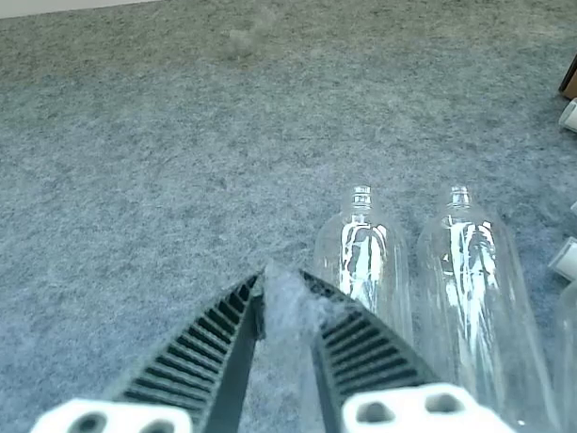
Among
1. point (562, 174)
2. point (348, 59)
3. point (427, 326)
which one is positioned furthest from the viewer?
point (348, 59)

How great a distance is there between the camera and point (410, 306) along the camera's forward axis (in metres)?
0.193

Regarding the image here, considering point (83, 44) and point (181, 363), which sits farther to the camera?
point (83, 44)

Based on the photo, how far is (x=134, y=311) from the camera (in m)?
0.198

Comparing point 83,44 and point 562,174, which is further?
point 83,44

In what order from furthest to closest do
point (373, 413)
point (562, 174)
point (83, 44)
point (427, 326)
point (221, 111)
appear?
point (83, 44) → point (221, 111) → point (562, 174) → point (427, 326) → point (373, 413)

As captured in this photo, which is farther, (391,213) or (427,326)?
(391,213)

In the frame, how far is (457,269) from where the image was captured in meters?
0.203

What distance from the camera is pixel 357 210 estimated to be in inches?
8.95

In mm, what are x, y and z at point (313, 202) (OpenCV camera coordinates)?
(14, -7, 232)

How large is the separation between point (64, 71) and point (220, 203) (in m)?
0.189

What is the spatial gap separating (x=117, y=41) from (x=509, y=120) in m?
0.296

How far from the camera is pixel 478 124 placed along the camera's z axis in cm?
26.3

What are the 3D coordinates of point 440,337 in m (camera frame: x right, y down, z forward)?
(0.066, 0.052, 0.185)

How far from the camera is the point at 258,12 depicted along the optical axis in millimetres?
360

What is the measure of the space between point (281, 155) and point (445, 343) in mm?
136

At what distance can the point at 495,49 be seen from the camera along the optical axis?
1.016ft

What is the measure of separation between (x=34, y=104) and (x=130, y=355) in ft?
0.689

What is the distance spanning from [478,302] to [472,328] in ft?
0.045

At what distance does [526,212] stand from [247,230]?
14.5 cm

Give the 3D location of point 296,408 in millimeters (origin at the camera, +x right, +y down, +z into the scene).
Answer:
(3, 77, 169)

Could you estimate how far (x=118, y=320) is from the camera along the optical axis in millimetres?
196

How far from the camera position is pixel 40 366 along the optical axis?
0.184 meters
